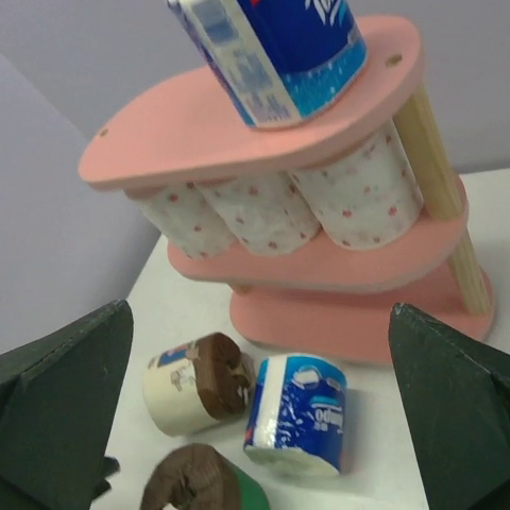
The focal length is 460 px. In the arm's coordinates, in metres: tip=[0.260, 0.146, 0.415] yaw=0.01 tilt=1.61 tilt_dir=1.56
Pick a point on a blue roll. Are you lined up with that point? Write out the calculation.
Blue roll: at (283, 47)
Going straight down, the gripper lands: below the picture
Gap right in the picture ≈ 0.010 m
Gap up in the picture ≈ 0.211 m
Picture right, in the arm's axes = (cos(yaw), sin(yaw)) = (cos(0.01), sin(0.01)) = (1.000, 0.010)
Picture up, in the arm's axes = (-sin(yaw), cos(yaw)) = (-0.010, 1.000)
Move = gap right × picture right + gap up × picture up = 0.010 × (1.000, 0.010) + 0.211 × (-0.010, 1.000) = (0.008, 0.211) m
New position = tip + move = (0.260, 0.146) + (0.008, 0.211) = (0.268, 0.357) m
Distance to move = √(0.008² + 0.211²) = 0.211 m
Lined up (within 0.02 m)? 0.211 ≥ 0.02, so no
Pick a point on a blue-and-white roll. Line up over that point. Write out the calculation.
Blue-and-white roll: at (295, 425)
Going straight down, the gripper lands: below the picture
Gap right in the picture ≈ -0.141 m
Gap up in the picture ≈ 0.109 m
Picture right, in the arm's axes = (cos(yaw), sin(yaw)) = (cos(0.01), sin(0.01)) = (1.000, 0.010)
Picture up, in the arm's axes = (-sin(yaw), cos(yaw)) = (-0.010, 1.000)
Move = gap right × picture right + gap up × picture up = -0.141 × (1.000, 0.010) + 0.109 × (-0.010, 1.000) = (-0.142, 0.108) m
New position = tip + move = (0.260, 0.146) + (-0.142, 0.108) = (0.118, 0.254) m
Distance to move = √((-0.142)² + 0.108²) = 0.178 m
Lined up to begin with (within 0.02 m)? 0.178 ≥ 0.02, so no
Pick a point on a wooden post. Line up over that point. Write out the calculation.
Wooden post: at (413, 119)
Going straight down, the gripper lands: below the picture
Gap right in the picture ≈ 0.070 m
Gap up in the picture ≈ 0.228 m
Picture right, in the arm's axes = (cos(yaw), sin(yaw)) = (cos(0.01), sin(0.01)) = (1.000, 0.010)
Picture up, in the arm's axes = (-sin(yaw), cos(yaw)) = (-0.010, 1.000)
Move = gap right × picture right + gap up × picture up = 0.070 × (1.000, 0.010) + 0.228 × (-0.010, 1.000) = (0.068, 0.229) m
New position = tip + move = (0.260, 0.146) + (0.068, 0.229) = (0.328, 0.375) m
Distance to move = √(0.068² + 0.229²) = 0.239 m
Lined up to begin with (within 0.02 m)? 0.239 ≥ 0.02, so no
